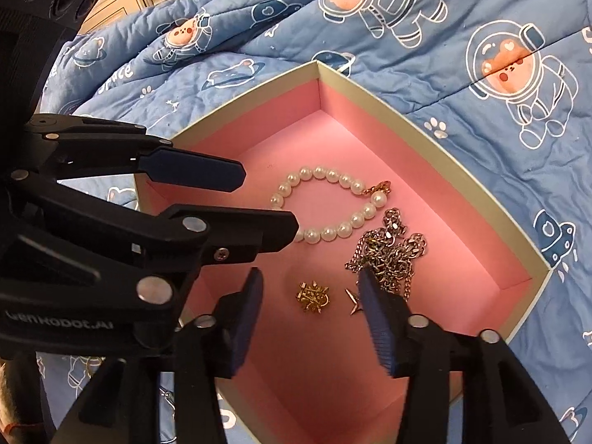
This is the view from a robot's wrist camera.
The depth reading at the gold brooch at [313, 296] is 5 in.
